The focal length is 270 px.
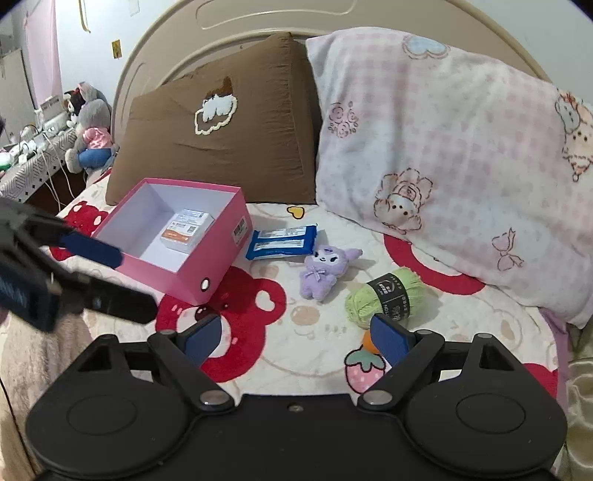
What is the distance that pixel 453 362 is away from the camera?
83 mm

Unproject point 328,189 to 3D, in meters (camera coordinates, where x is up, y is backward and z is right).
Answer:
(0.135, -0.526, 0.057)

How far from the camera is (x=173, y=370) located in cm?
6.7

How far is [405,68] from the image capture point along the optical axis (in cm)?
33.7

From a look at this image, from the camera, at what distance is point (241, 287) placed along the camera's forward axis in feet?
1.53

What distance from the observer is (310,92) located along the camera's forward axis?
1.570ft

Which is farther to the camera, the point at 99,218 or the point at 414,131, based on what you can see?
the point at 99,218

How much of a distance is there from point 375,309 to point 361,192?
8.90 inches

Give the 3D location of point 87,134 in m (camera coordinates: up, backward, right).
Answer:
(0.553, -0.872, -0.925)

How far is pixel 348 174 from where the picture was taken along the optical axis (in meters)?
0.49

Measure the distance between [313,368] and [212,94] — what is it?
0.57 meters

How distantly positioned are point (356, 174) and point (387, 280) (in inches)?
8.20

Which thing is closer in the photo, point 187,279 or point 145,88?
point 187,279

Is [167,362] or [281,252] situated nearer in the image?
[167,362]

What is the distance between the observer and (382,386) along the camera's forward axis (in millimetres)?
63

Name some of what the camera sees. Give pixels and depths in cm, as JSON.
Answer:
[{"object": "open pink box", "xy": [208, 266], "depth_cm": 43.0}, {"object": "blue packet", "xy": [283, 242], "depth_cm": 48.1}, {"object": "bedspread", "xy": [296, 333], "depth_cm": 40.7}, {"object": "purple plush toy", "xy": [324, 272], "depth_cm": 43.8}, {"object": "green yarn ball", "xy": [385, 296], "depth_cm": 35.9}, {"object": "brown pillow", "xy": [219, 136], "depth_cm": 52.9}]

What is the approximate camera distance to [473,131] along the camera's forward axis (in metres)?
0.34

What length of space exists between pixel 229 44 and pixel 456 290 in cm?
69.9
